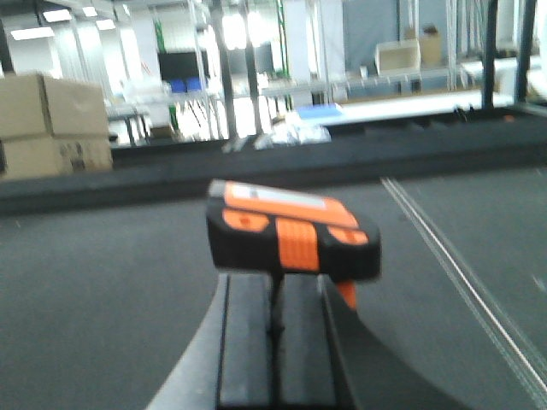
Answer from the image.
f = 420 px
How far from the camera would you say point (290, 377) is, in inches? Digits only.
3.1
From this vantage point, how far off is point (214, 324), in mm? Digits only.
94
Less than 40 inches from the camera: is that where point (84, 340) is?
yep
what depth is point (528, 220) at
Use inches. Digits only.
23.3
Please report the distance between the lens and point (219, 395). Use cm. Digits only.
7.4
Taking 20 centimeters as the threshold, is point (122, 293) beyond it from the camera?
yep
